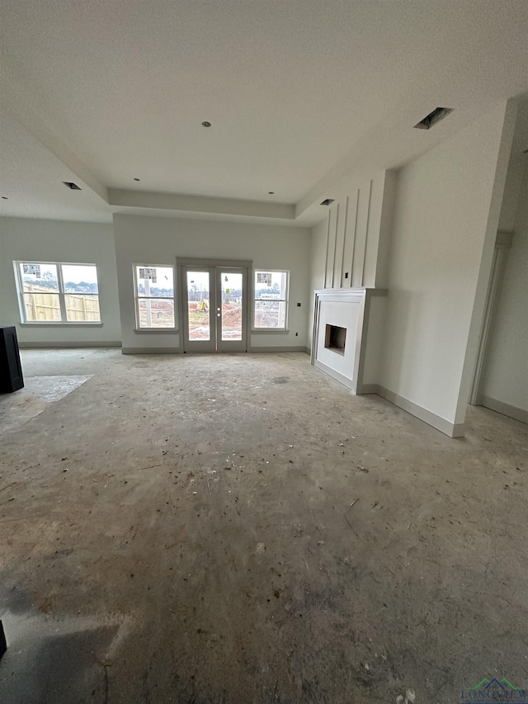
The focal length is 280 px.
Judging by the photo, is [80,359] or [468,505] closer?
[468,505]

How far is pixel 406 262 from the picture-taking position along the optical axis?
12.0 feet

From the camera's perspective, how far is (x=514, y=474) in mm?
2340

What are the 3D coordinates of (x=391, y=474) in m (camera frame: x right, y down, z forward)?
(1.05, 1.01, 2.29)

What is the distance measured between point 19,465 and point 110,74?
3.57 meters

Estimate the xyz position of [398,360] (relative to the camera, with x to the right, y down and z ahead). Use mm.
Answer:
(1855, 114, 3832)

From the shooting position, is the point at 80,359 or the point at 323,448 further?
the point at 80,359

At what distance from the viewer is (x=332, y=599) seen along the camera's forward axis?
1330 mm

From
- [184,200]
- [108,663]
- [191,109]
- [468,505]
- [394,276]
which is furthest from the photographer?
[184,200]

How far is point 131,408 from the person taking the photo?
346cm

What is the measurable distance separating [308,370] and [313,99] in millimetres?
3975

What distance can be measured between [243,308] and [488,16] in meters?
5.50

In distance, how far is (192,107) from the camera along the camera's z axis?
2.97m

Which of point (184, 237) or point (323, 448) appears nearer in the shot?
point (323, 448)

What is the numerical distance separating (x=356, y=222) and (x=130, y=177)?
12.9 ft

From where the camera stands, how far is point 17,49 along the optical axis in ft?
7.46

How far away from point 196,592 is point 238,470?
99cm

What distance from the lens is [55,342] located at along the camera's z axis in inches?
276

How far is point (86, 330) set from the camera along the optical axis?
709 cm

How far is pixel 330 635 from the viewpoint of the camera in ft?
3.87

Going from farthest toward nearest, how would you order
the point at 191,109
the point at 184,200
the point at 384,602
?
the point at 184,200 → the point at 191,109 → the point at 384,602

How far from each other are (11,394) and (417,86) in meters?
5.89

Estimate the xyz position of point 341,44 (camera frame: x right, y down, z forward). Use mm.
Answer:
(608, -2399, 2158)
